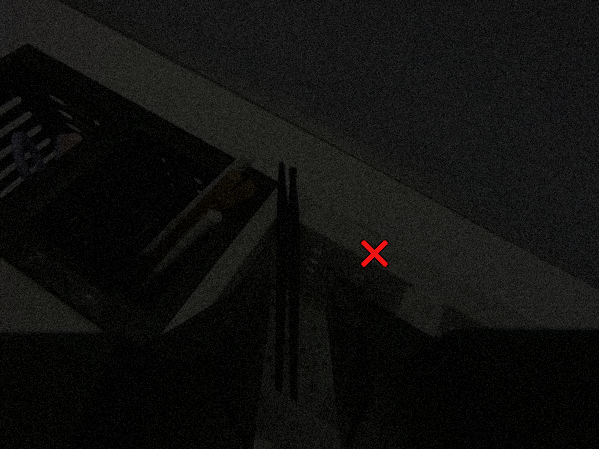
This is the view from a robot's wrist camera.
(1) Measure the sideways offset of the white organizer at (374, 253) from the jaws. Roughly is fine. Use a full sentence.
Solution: The left/right displacement of the white organizer at (374, 253) relative to the tool tip is 4 cm right.
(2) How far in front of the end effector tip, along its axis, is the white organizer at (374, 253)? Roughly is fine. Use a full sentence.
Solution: Counting only the direction the gripper points, the white organizer at (374, 253) is ahead of the jaw tips by 3 cm.
